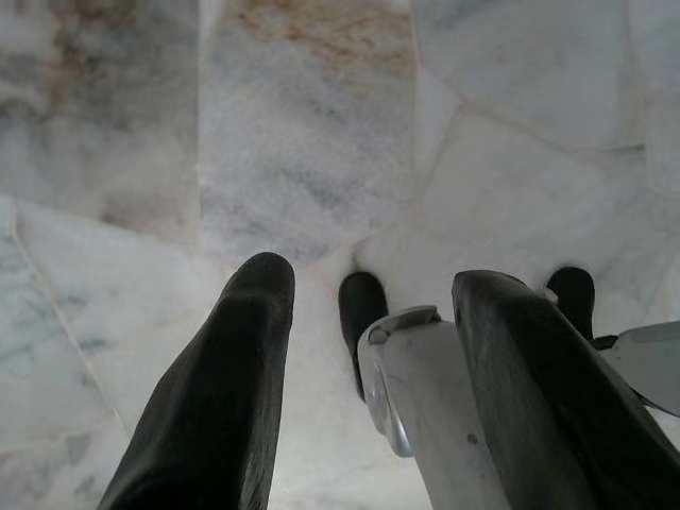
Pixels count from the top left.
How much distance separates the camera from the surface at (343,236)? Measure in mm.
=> 625 millimeters
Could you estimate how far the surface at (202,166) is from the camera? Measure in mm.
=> 616 millimeters
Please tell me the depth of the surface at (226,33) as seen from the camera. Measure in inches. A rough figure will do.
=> 24 inches
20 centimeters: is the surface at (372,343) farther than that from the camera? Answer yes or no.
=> yes
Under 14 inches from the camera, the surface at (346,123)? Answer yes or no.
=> no
